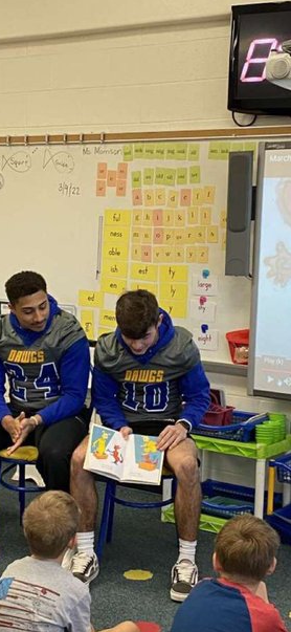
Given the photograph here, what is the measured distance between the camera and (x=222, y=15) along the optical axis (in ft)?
14.3

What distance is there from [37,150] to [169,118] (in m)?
0.82

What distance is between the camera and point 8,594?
7.75ft

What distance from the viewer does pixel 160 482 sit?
344 cm

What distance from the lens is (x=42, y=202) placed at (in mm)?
5051

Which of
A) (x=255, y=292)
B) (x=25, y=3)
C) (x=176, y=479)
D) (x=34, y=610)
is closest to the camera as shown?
(x=34, y=610)

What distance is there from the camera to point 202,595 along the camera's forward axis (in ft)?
6.86

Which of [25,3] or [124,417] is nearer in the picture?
[124,417]

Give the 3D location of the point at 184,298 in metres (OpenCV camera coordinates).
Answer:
(0.18, -0.08, 4.58)

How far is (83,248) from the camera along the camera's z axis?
16.1ft

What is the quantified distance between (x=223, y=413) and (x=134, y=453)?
32.3 inches

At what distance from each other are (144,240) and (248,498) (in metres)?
1.30

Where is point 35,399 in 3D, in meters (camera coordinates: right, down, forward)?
(-0.44, 0.33, 3.88)

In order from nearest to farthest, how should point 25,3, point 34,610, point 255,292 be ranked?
point 34,610, point 255,292, point 25,3

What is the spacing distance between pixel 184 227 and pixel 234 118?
0.55 meters

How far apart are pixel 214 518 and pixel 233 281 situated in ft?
3.46

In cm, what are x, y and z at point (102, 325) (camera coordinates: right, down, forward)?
(-22, 5, 488)

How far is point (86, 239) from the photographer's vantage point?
4.90 m

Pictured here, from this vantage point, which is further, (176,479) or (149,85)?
(149,85)

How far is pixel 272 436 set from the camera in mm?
4123

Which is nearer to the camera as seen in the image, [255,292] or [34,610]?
[34,610]

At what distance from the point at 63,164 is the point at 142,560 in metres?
2.12

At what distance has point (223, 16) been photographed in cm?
437
